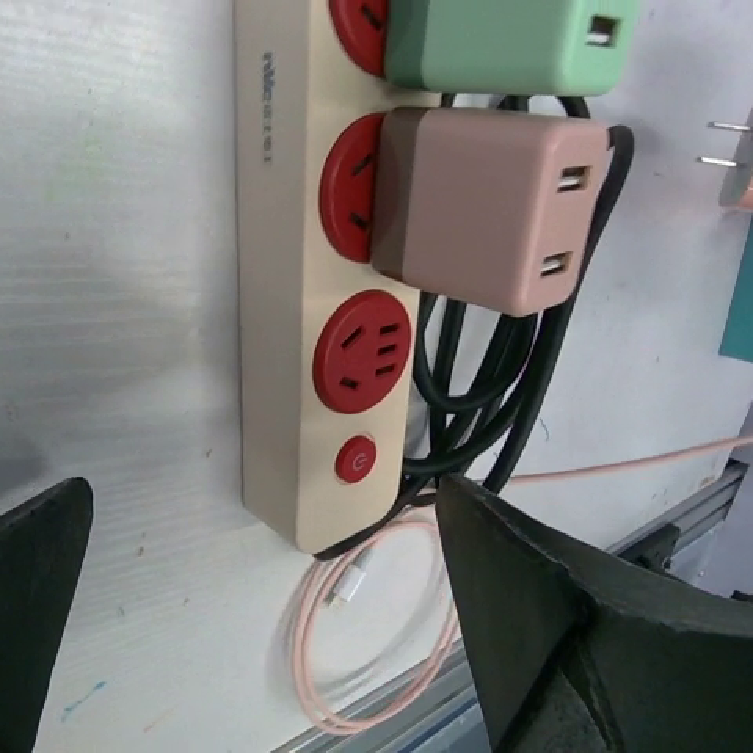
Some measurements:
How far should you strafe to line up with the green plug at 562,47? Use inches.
About 2 inches to the right.
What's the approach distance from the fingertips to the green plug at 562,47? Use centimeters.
Looks like 4 centimeters.
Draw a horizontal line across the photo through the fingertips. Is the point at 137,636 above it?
No.
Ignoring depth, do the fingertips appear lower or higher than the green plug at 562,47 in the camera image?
In the camera image, the fingertips appear lower than the green plug at 562,47.
